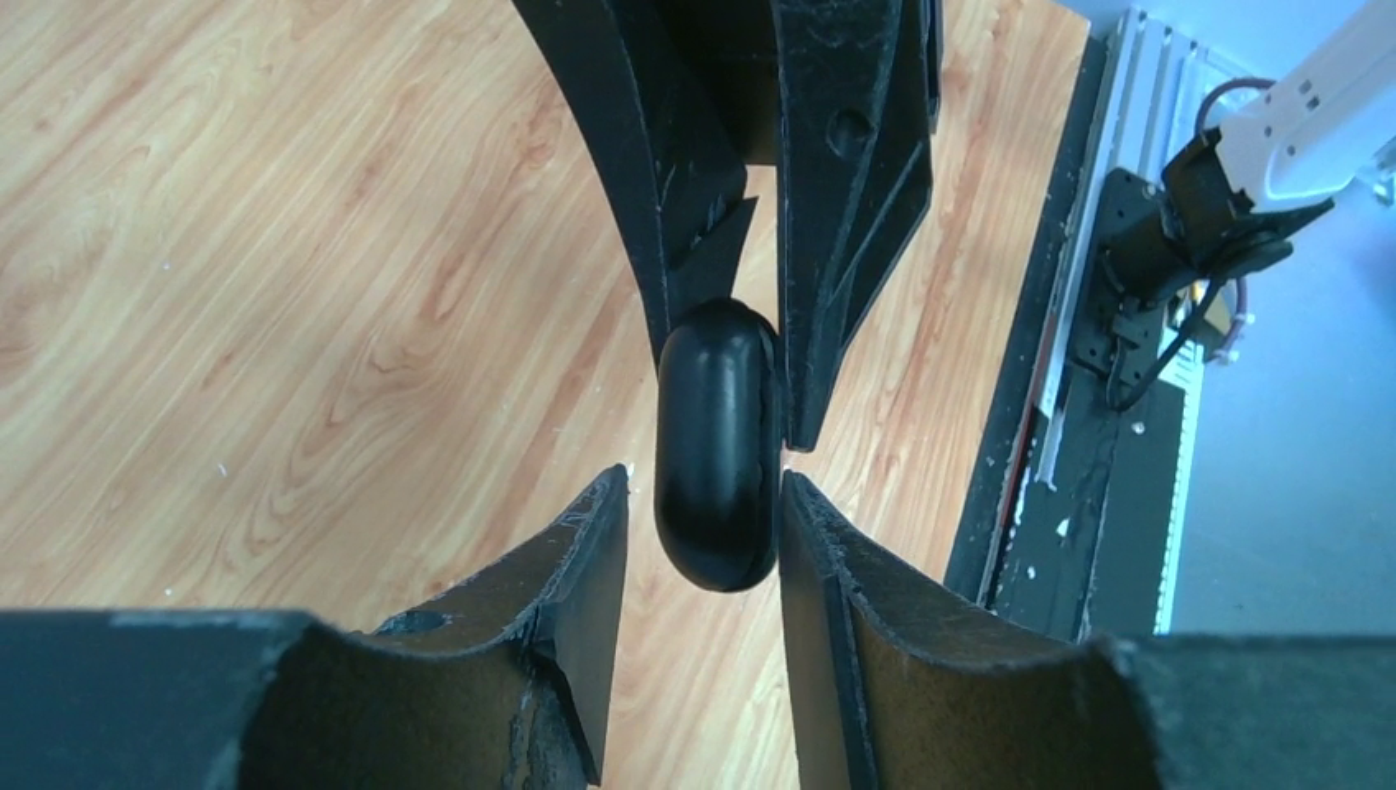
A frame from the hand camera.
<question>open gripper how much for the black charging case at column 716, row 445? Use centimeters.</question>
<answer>about 2.7 cm</answer>
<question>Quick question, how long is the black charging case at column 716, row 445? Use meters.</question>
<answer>about 0.067 m</answer>
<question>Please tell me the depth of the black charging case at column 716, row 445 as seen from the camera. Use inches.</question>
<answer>about 5.9 in</answer>
